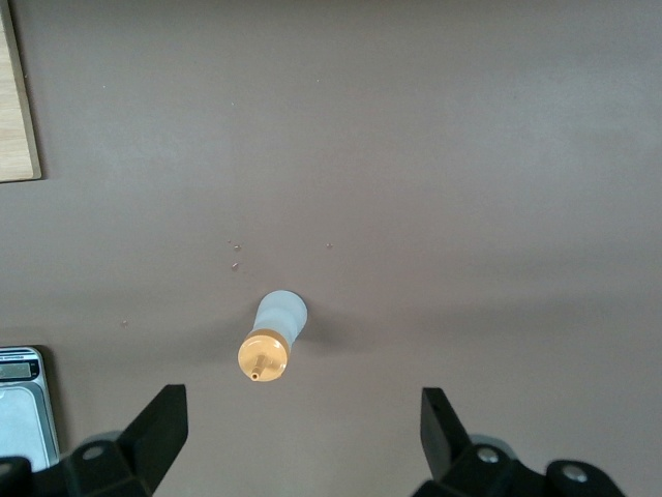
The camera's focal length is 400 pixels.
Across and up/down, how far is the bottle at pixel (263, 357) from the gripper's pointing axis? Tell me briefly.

It's 6.1 cm left and 8.3 cm down.

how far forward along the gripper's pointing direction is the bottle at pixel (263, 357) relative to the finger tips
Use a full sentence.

The approach depth from the fingertips to the bottle at pixel (263, 357) is about 25.1 cm.

